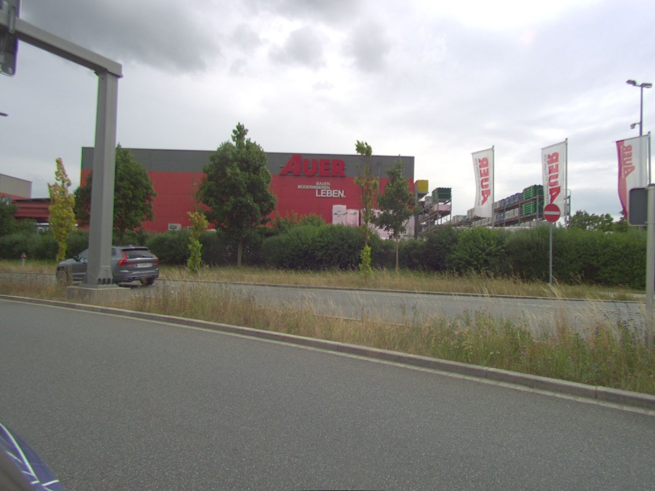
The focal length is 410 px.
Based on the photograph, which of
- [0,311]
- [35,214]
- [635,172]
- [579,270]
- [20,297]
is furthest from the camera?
[35,214]

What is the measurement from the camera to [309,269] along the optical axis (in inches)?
1023

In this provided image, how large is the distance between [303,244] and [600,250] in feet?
50.1

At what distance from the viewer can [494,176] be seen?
76.2 feet

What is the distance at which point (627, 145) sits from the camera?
19.9 m

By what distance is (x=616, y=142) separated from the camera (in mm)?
20423

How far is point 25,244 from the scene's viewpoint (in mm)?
36010

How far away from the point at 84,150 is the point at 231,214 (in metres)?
26.7

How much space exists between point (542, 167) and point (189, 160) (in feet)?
112

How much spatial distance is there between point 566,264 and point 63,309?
18267 mm

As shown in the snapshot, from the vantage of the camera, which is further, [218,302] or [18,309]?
[18,309]

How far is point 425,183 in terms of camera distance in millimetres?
42932

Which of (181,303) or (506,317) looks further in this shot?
(181,303)

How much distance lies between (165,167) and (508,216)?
112ft

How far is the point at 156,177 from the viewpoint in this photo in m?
43.5

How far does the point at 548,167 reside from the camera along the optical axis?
2221 cm

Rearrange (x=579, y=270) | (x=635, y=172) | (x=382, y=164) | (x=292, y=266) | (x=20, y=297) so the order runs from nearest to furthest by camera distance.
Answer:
(x=20, y=297), (x=579, y=270), (x=635, y=172), (x=292, y=266), (x=382, y=164)

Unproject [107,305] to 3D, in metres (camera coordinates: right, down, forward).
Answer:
(-5.43, 1.43, 10.31)

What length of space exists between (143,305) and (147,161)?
121 ft

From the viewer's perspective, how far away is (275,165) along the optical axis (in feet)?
141

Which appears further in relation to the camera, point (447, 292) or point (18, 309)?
point (447, 292)

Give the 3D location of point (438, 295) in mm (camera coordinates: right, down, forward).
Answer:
(3474, 1520, 12686)

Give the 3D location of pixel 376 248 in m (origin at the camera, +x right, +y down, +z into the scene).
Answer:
(3.02, 0.21, 24.85)
